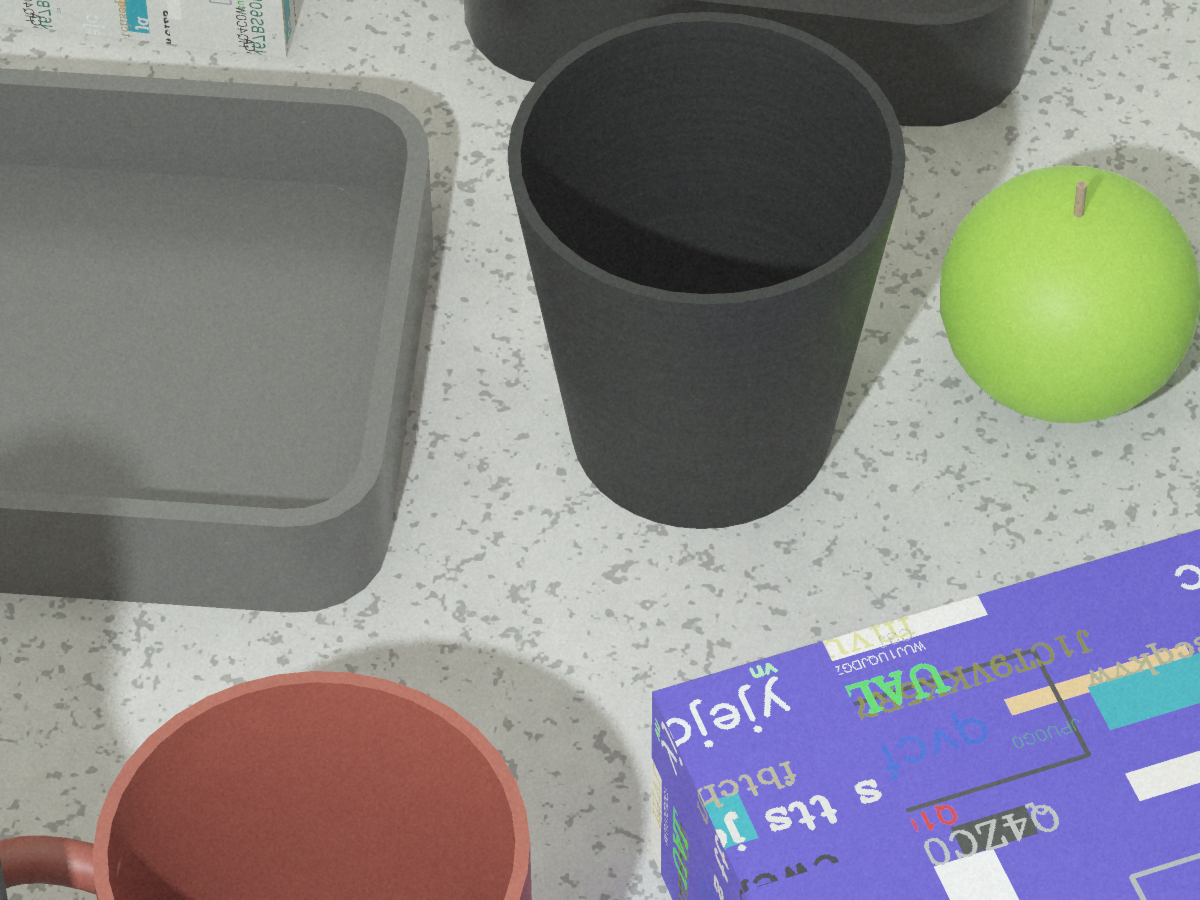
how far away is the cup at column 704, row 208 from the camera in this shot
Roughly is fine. 114 cm
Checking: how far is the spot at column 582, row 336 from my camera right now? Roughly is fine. 108 cm
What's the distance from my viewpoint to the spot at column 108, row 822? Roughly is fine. 96 cm
